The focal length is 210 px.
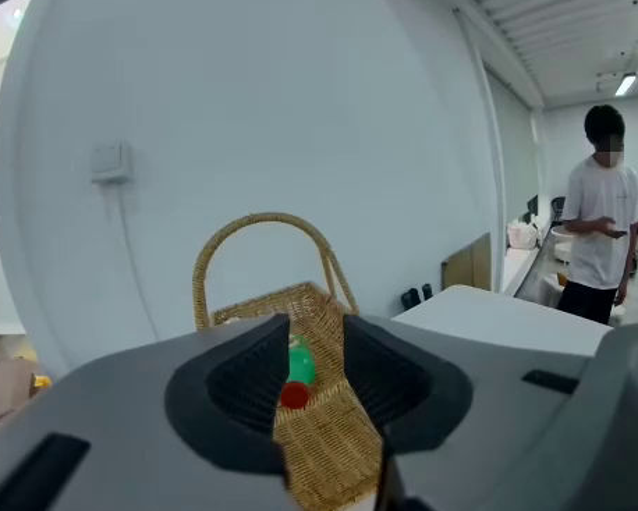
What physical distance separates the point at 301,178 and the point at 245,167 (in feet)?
0.481

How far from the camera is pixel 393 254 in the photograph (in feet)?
2.383

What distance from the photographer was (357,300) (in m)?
0.681

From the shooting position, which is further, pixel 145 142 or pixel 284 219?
pixel 145 142

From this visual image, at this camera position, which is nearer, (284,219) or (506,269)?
(284,219)

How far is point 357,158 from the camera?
1.919 feet

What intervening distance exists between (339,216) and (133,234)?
52.2 cm

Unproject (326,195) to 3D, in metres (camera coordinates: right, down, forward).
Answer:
(0.022, -0.165, 0.562)

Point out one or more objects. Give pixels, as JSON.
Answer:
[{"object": "basket", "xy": [335, 472]}]

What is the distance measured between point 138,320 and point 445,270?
3.639 ft

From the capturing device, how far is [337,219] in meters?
0.593

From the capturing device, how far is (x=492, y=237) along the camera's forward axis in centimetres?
119.2

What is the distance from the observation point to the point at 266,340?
8.4cm

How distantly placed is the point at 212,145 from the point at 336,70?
1.483 feet

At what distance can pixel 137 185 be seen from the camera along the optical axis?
0.350 m

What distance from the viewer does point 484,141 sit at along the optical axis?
3.312ft

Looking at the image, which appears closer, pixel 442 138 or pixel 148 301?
pixel 148 301

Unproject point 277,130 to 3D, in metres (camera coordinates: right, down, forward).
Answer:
(-0.106, -0.314, 0.461)
